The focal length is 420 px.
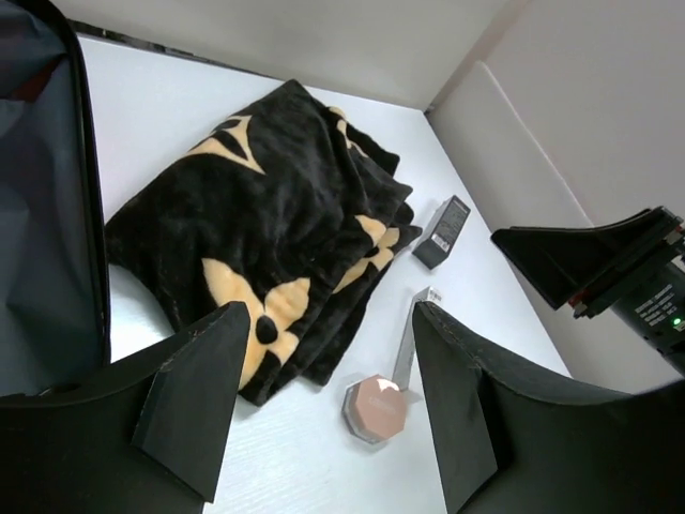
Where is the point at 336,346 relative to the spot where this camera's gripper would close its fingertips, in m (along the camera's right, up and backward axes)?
(-0.004, -0.075, -0.308)

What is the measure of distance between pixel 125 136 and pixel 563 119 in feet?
2.243

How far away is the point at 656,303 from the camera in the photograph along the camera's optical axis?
11.76 inches

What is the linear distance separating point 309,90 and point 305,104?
0.086 metres

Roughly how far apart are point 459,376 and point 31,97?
0.461 m

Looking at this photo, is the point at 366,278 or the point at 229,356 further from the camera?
the point at 366,278

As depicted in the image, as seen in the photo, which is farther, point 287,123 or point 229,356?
point 287,123

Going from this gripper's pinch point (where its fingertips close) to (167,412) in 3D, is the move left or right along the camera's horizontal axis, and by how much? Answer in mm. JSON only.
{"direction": "left", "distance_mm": 30}

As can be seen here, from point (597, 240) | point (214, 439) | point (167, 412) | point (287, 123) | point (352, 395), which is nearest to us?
point (167, 412)

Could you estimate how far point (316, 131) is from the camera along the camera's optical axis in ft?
2.000

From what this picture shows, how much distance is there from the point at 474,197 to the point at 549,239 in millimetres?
571

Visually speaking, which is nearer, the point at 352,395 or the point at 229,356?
the point at 229,356

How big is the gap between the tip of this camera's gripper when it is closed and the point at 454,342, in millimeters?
58

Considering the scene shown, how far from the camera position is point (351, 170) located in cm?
59.1

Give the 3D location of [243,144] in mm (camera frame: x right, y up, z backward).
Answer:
(-122, 143, -501)

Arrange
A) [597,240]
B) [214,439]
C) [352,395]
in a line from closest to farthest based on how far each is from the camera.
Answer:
[214,439], [597,240], [352,395]

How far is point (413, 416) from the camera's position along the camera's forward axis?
1.608 ft

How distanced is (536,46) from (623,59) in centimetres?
15.4

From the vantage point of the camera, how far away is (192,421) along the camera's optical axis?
0.321 ft

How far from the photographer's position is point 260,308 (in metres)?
0.418

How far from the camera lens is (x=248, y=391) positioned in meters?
0.378

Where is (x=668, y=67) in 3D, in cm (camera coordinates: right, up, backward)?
(46.8, 28.2, -60.1)

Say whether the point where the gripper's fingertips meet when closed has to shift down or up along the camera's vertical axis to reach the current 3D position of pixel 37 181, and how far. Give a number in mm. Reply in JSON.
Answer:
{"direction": "up", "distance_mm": 82}

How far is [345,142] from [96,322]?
441 mm

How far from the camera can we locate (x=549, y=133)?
29.13 inches

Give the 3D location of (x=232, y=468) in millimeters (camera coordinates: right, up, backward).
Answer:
(-98, -179, -362)

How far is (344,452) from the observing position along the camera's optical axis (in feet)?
1.387
